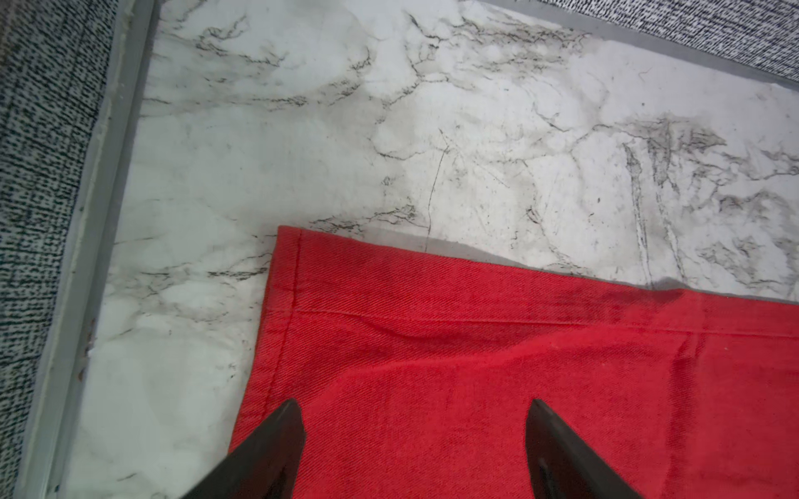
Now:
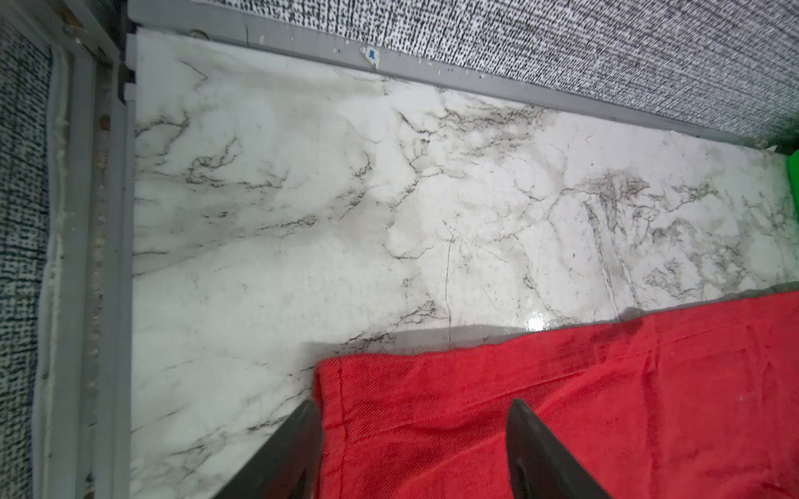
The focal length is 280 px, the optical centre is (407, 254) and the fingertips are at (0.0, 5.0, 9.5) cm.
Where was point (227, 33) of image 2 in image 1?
out of view
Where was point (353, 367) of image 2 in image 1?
[313, 241]
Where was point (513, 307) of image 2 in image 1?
[508, 237]
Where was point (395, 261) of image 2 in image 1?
[379, 157]
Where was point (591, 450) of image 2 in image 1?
[583, 422]
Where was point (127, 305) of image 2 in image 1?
[131, 139]
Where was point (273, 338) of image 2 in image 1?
[246, 199]
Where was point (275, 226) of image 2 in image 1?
[266, 99]
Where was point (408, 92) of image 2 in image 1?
out of view
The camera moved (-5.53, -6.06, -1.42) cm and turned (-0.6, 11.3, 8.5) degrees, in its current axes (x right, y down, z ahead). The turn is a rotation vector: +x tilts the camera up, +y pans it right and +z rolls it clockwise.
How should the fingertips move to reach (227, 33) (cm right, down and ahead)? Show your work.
Match in image 1: out of view, so can't triangulate
Estimated depth ≈ 17.7 cm
Right of the camera ≈ -11.5 cm
Down from the camera ≈ -13.1 cm
From the fingertips = (right, down, depth) - fingertips = (-11.5, -13.1, 17.7) - (0.0, 5.0, 9.5) = (-11.5, -18.1, 8.2) cm
Between the fingers? no
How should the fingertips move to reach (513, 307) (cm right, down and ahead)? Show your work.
Match in image 1: (508, 237)
Lens distortion: small
With the camera's turn undone = (508, 237) rotated by (0.6, -11.3, -8.5) degrees = (446, 225)
Parallax in y = 225 - 307 = -82 px
Pixels from centre = 225 - 254 = -29 px
Depth = (focal length × move down - pixels from centre × move ahead) / parallax = (280 × (-6.06) - (-29) × (-1.42)) / (-82) = (-1696.8 - 41.18) / (-82) = -1737.98 / (-82) = 21.2 cm
Right of the camera ≈ 8.0 cm
Down from the camera ≈ 3.8 cm
From the fingertips = (right, down, depth) - fingertips = (8.0, 3.8, 21.2) - (0.0, 5.0, 9.5) = (8.0, -1.2, 11.7) cm
Between the fingers? no
